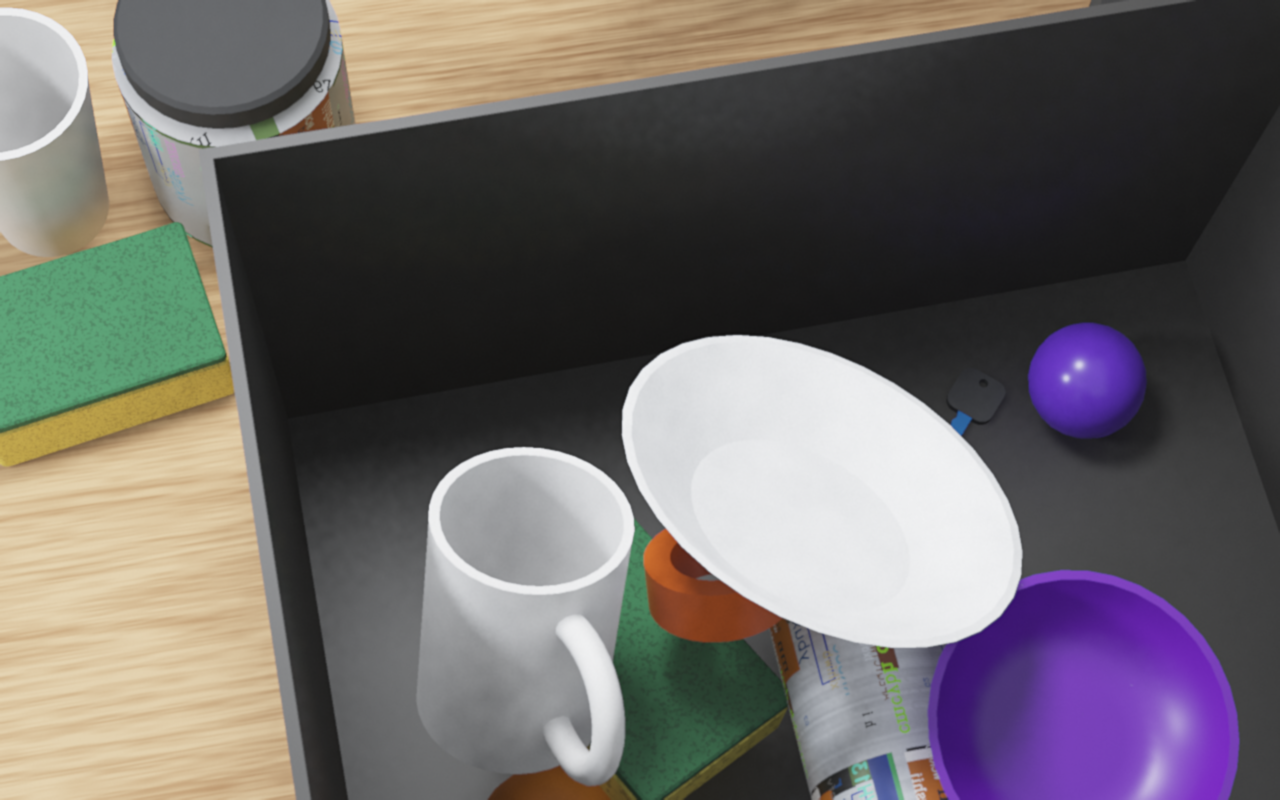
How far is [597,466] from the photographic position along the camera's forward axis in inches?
34.74

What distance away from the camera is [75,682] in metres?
0.84

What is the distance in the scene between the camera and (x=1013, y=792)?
715 mm

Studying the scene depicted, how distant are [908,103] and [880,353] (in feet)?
0.59

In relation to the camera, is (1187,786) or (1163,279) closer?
(1187,786)

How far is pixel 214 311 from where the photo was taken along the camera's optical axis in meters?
0.91

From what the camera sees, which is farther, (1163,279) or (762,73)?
(1163,279)

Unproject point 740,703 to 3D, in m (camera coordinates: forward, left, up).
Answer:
(0.760, -0.036, -0.108)

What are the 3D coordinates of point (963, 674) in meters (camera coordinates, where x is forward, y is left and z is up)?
(0.716, -0.108, -0.092)

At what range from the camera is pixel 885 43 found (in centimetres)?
71.3

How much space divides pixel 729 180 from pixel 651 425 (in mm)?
111

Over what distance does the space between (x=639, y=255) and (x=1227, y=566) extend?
0.28 metres

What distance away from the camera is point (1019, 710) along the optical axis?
0.72 meters

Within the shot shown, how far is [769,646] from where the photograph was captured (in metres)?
0.85

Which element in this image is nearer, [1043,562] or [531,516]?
[531,516]

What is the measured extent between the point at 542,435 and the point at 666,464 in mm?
182

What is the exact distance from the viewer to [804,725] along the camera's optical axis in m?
0.73
